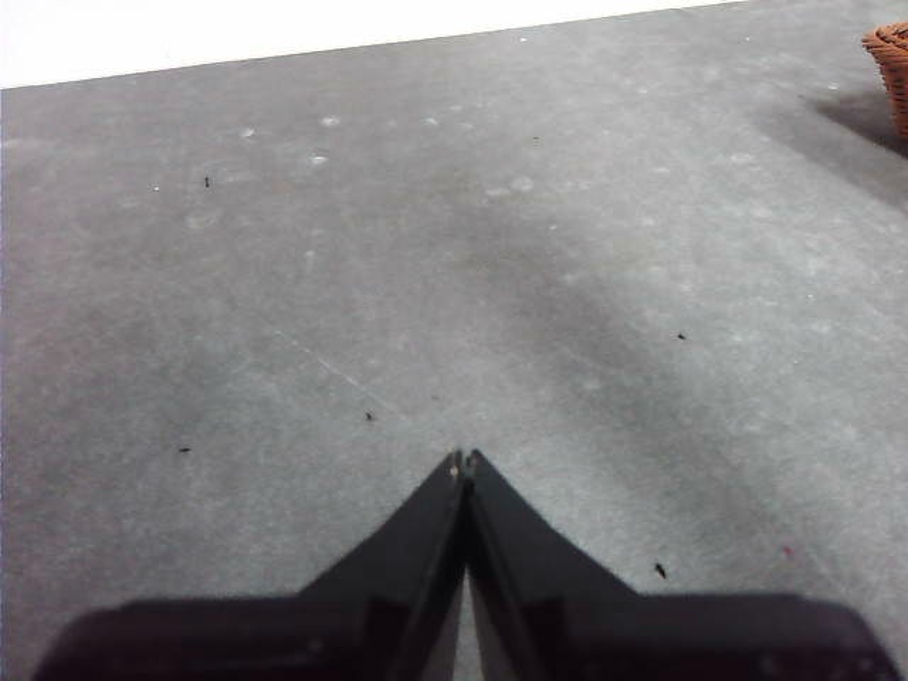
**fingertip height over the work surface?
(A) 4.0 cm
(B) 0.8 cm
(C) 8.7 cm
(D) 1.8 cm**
(C) 8.7 cm

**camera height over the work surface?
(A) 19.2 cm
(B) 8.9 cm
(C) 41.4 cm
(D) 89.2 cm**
(A) 19.2 cm

